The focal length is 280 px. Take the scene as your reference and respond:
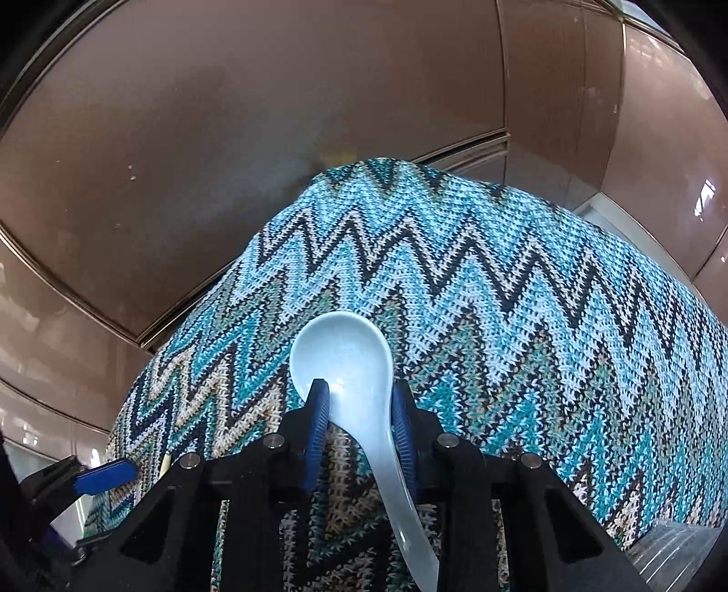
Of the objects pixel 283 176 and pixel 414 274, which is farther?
pixel 283 176

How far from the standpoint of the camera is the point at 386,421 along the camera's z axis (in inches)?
3.80

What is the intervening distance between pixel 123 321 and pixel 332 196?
0.897 ft

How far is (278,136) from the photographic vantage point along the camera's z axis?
21.1 cm

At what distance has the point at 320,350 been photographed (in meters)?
0.118

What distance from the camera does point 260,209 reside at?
25.7cm

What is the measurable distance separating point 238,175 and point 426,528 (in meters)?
0.285

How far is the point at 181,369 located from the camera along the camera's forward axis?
0.134 meters

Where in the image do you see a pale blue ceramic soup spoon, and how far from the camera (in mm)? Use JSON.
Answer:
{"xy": [355, 364], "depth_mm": 113}

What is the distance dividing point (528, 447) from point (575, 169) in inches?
33.52

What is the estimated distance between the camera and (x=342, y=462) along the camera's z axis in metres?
0.093

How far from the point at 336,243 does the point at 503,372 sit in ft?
0.366

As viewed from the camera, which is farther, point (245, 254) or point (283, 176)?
point (283, 176)

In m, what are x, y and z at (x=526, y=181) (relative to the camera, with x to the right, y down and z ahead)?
(0.346, -0.283, 0.458)

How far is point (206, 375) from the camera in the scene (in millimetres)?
129

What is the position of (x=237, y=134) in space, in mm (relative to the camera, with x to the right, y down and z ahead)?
(-107, -160, 190)

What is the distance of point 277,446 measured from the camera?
2.76 inches

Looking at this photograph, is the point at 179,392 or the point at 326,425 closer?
the point at 326,425

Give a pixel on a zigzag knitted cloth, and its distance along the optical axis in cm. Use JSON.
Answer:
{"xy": [523, 319], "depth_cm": 10.9}
